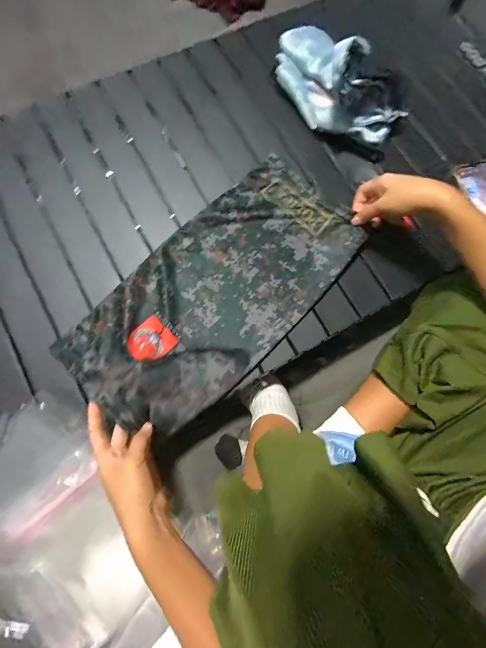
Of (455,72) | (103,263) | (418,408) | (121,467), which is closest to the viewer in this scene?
(121,467)

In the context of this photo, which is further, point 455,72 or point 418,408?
point 455,72

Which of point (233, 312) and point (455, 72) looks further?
point (455, 72)

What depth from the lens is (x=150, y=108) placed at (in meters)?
0.539

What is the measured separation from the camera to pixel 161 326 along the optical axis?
449 millimetres

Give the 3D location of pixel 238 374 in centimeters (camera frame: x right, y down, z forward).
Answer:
(-0.7, 7.2, 43.0)

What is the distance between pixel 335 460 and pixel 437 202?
36.0cm

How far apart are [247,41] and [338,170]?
12.93 inches

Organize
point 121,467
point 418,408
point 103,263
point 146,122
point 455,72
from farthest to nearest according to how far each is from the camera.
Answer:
point 455,72, point 146,122, point 103,263, point 418,408, point 121,467

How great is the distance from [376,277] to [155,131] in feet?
1.467

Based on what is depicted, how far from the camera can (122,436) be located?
365 millimetres

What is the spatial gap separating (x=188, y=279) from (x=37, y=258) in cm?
23.2

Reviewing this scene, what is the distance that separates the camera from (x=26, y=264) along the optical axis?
46.5 cm

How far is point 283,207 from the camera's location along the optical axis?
495 mm

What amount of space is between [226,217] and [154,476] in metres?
0.378

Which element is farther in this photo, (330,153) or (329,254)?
(330,153)

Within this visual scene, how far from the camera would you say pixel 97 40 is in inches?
57.02

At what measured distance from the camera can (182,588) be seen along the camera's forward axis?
0.951ft

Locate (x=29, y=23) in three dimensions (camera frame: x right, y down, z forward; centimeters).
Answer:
(-97.9, -138.1, 139.6)

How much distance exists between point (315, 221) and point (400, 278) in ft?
0.531

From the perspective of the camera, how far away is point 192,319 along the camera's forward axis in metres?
0.453

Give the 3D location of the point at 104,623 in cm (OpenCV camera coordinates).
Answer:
(-17.3, 37.3, 37.9)

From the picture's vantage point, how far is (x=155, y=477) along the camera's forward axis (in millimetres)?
346
